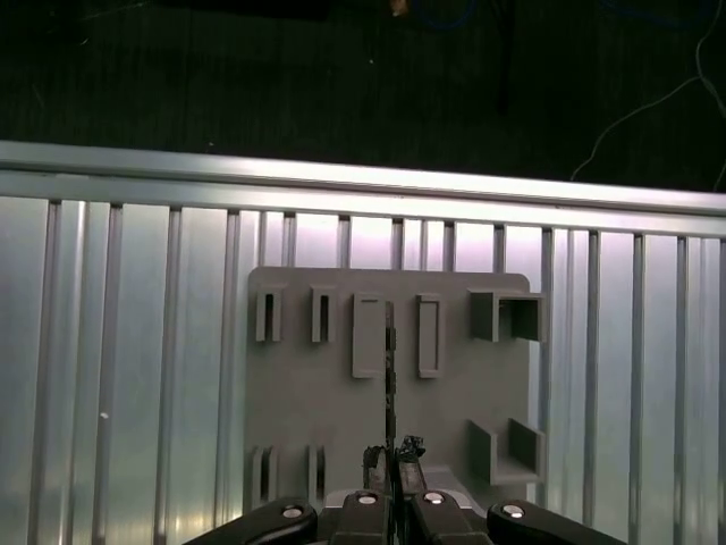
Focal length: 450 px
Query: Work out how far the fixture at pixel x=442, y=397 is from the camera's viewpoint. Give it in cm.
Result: Somewhere near 33 centimetres.
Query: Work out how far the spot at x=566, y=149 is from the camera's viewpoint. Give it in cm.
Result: Somewhere near 125 centimetres.
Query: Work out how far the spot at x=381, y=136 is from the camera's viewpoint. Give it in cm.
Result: Somewhere near 117 centimetres.
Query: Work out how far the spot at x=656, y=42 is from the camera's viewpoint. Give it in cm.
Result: Somewhere near 132 centimetres.
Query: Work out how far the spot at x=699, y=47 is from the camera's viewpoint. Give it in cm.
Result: Somewhere near 134 centimetres.
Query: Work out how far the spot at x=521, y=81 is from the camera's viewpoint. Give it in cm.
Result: Somewhere near 124 centimetres.
